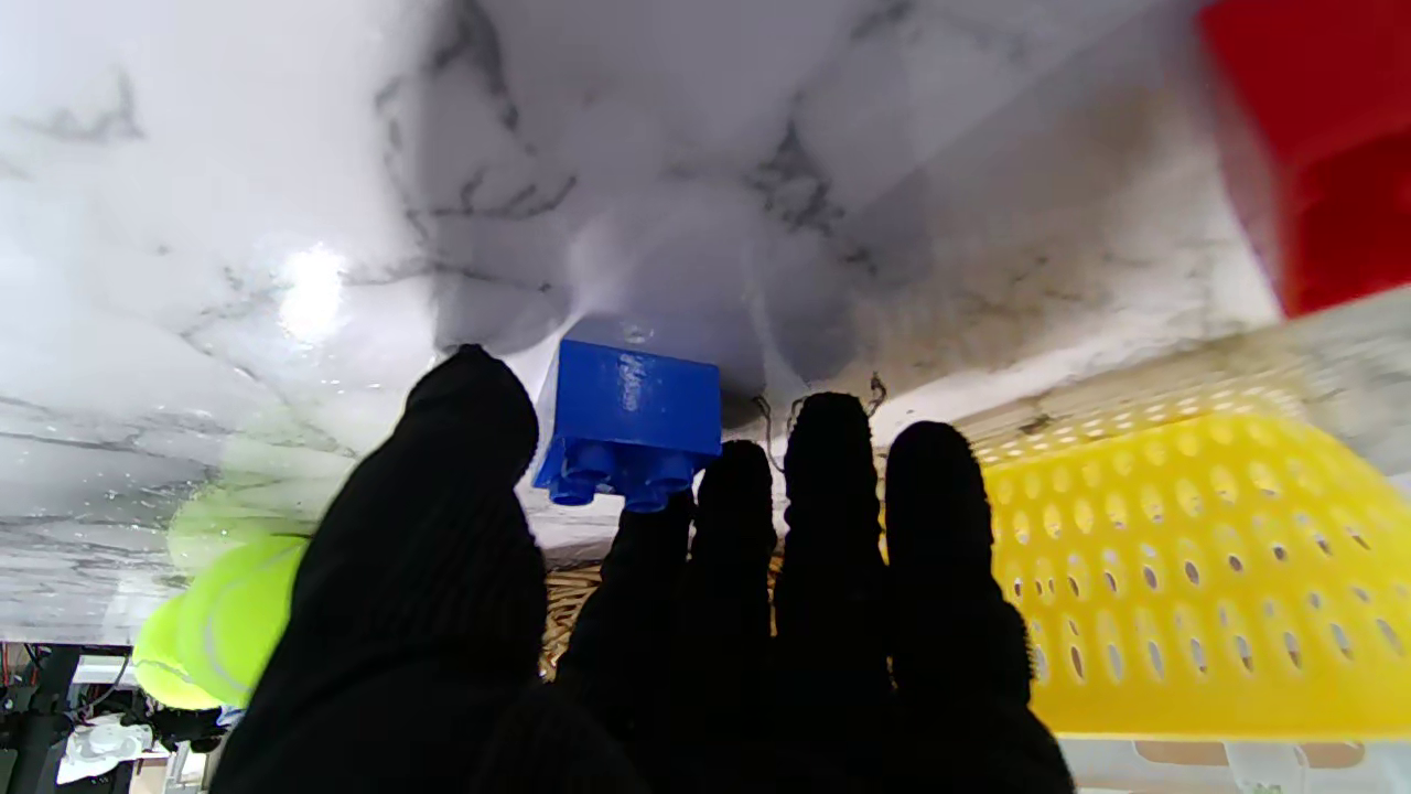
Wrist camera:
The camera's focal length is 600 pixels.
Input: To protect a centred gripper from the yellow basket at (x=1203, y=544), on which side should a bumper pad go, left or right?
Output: right
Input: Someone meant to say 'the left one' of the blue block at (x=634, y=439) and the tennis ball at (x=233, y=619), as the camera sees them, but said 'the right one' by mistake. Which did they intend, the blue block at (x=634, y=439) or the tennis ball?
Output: the tennis ball
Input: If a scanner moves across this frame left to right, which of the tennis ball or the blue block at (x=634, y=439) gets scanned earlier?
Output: the tennis ball
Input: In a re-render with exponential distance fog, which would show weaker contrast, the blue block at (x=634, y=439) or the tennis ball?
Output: the tennis ball
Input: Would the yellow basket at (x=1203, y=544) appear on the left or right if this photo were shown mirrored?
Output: left
